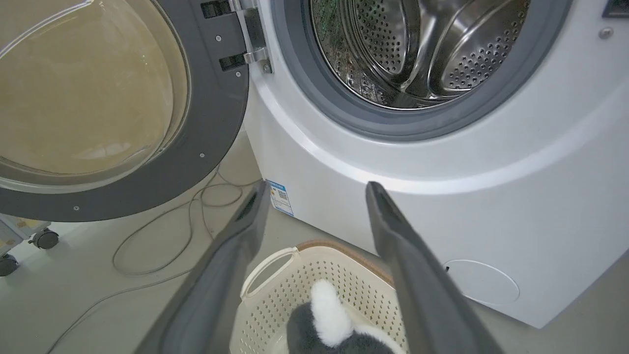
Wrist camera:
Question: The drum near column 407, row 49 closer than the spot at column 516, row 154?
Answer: No

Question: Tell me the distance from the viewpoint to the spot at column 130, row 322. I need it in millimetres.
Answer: 525mm from the camera.

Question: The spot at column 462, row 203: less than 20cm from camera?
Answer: No

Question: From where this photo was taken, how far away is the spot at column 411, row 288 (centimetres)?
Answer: 6.5cm, roughly.

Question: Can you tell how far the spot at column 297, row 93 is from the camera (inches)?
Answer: Its depth is about 16.6in.

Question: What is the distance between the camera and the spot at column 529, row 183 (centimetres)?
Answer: Approximately 26.7cm.

